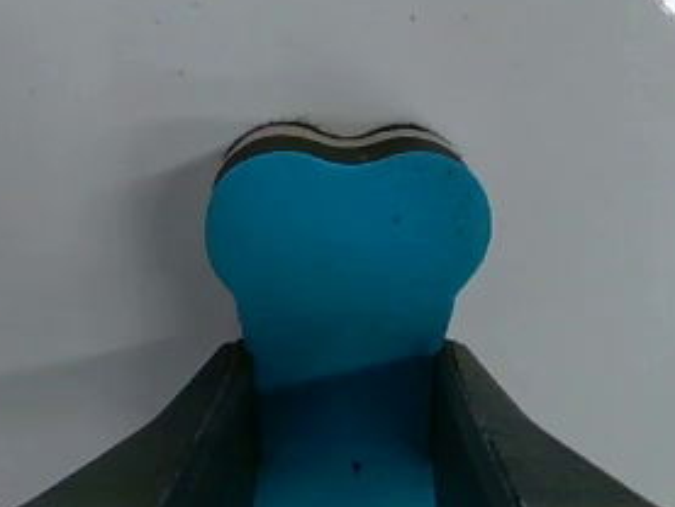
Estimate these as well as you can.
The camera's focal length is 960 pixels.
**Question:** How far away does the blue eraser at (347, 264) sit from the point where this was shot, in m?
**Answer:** Somewhere near 0.125 meters.

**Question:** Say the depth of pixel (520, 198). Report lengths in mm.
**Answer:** That's 146 millimeters.

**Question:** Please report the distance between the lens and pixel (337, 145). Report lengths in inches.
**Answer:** 5.2 inches from the camera.

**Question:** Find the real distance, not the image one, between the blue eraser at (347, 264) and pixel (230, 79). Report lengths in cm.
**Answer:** ~3.3 centimeters

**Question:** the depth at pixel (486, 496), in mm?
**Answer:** Its depth is about 87 millimeters.

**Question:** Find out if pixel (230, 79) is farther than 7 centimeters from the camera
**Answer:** yes

